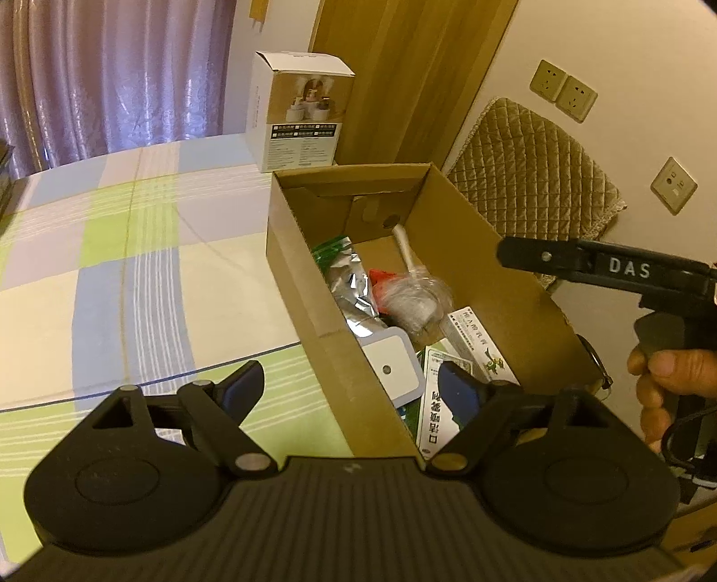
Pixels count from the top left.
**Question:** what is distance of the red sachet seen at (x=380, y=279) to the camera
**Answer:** 41.4 centimetres

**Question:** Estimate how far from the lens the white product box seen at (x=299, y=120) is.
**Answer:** 46.7 centimetres

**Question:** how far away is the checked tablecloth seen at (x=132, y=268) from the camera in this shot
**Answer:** 34.7 centimetres

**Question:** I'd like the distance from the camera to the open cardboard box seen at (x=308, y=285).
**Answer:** 28.1 centimetres

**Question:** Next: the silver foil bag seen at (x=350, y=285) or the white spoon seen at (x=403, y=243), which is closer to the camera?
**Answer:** the silver foil bag

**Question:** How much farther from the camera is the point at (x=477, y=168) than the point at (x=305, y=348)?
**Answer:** 43.8 centimetres

